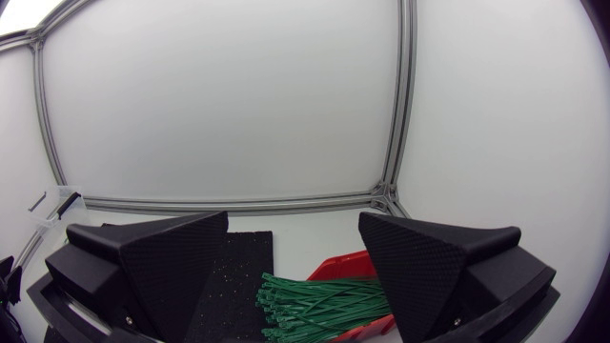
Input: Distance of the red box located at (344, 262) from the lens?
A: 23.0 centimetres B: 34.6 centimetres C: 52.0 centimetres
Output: B
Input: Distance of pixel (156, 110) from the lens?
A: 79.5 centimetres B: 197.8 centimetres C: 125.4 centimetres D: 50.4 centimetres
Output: D
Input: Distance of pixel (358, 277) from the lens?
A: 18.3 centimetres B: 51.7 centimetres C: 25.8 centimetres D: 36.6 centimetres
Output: D
